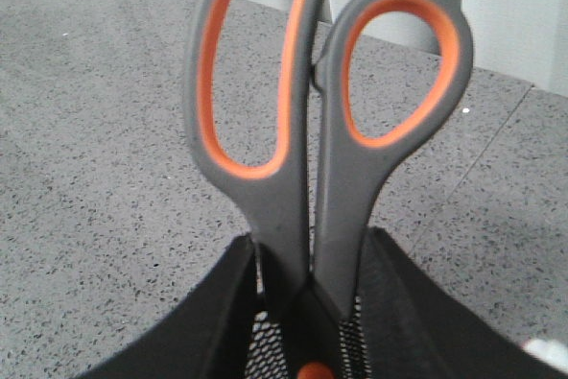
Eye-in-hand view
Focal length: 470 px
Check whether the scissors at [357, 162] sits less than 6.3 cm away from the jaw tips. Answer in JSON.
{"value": true}
